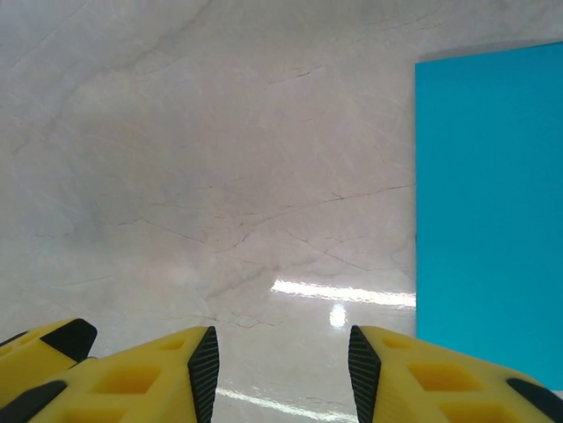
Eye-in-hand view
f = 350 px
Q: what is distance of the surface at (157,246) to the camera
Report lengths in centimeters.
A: 28.8
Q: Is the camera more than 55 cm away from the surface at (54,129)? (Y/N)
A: N
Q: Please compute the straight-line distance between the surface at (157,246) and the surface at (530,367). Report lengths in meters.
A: 0.273
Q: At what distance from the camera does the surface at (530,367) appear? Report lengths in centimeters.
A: 20.6
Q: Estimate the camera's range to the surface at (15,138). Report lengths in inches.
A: 12.5
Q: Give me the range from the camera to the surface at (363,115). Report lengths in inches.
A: 8.1
